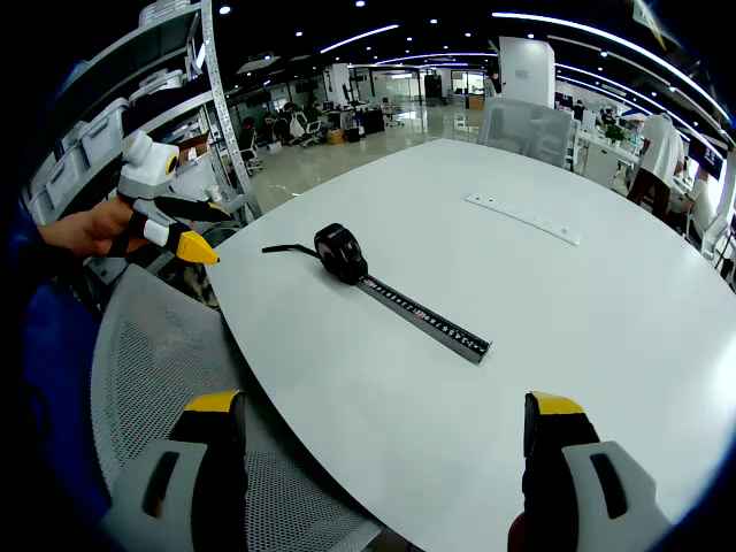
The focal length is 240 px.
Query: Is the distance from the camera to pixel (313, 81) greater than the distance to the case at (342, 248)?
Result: Yes
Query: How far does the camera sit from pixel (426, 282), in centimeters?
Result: 37.7
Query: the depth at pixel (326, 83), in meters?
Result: 4.388
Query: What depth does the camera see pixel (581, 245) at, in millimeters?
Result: 394
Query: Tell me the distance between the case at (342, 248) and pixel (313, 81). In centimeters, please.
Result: 689.1
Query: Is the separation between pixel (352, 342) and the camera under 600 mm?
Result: Yes
